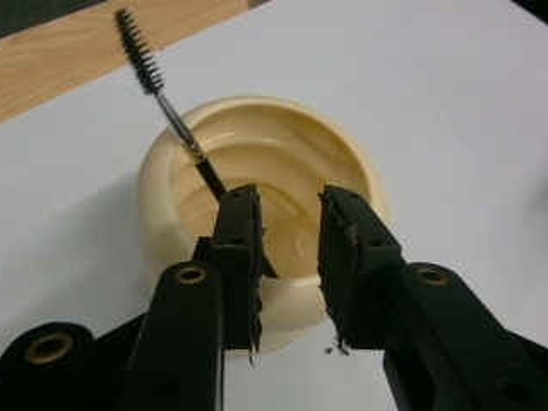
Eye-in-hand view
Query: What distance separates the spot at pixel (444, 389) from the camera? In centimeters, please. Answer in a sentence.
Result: The spot at pixel (444, 389) appears at a camera distance of 5.5 centimeters.
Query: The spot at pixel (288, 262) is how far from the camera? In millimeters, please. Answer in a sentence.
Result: The spot at pixel (288, 262) has a depth from the camera of 223 millimeters.
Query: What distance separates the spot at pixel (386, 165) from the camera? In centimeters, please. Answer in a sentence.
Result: The camera sees the spot at pixel (386, 165) at a depth of 29.2 centimeters.
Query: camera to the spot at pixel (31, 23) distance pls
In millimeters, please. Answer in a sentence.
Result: The range from the camera to the spot at pixel (31, 23) is 1062 millimeters.
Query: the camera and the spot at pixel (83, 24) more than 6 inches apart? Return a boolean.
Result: true
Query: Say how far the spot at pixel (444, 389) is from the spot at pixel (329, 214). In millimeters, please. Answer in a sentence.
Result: distance from the spot at pixel (444, 389) to the spot at pixel (329, 214) is roughly 49 millimeters
